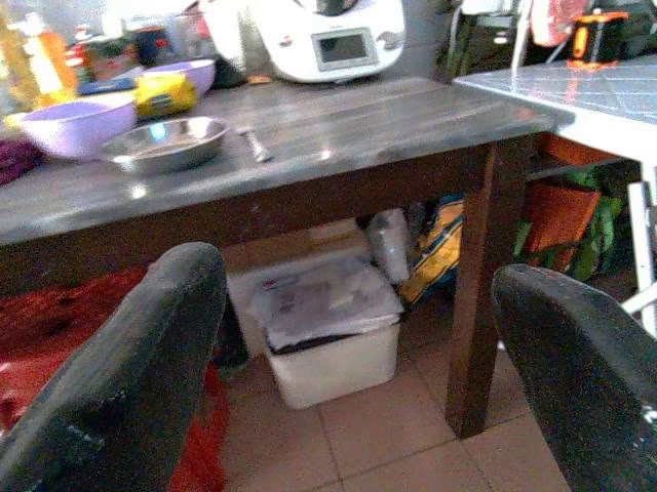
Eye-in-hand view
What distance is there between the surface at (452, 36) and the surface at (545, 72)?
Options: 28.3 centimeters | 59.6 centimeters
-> 28.3 centimeters
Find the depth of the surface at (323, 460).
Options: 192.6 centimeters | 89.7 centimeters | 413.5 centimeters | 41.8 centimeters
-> 89.7 centimeters
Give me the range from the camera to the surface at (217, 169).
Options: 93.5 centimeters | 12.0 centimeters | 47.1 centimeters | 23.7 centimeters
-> 47.1 centimeters
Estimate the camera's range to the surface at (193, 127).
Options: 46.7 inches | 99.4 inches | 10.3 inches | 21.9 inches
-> 21.9 inches
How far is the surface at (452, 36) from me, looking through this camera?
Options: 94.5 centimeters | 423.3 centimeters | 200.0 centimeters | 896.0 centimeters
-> 94.5 centimeters
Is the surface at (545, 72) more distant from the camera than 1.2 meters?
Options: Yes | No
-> No
